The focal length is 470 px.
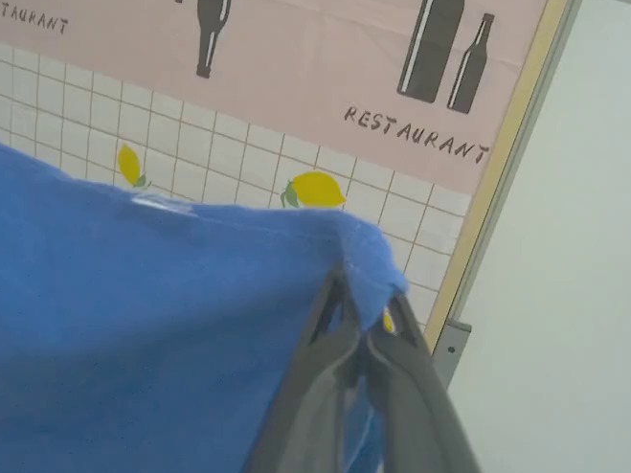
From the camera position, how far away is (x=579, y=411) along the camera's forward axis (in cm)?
74.9

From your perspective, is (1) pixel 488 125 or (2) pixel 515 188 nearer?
(1) pixel 488 125

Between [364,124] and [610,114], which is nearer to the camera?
[364,124]

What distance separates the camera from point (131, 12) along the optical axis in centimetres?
63.9

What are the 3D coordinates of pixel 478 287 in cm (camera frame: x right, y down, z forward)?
(26.4, 8.4, 75.8)

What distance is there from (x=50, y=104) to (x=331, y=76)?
1.466 feet

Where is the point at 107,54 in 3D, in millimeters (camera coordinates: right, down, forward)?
(-287, -253, 670)

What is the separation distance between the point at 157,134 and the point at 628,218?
68.1 cm

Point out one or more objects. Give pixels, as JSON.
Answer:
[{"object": "garment", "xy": [20, 298]}]

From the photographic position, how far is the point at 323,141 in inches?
23.42

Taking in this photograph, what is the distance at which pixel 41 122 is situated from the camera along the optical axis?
0.74 m

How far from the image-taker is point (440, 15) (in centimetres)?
50.8

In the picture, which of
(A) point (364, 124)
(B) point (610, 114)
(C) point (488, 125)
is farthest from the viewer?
(B) point (610, 114)

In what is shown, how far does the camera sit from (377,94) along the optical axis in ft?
1.82

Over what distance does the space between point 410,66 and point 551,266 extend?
391mm

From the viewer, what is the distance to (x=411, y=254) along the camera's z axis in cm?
59.1

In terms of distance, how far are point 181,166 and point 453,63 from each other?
0.39 meters

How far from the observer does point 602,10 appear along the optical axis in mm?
601
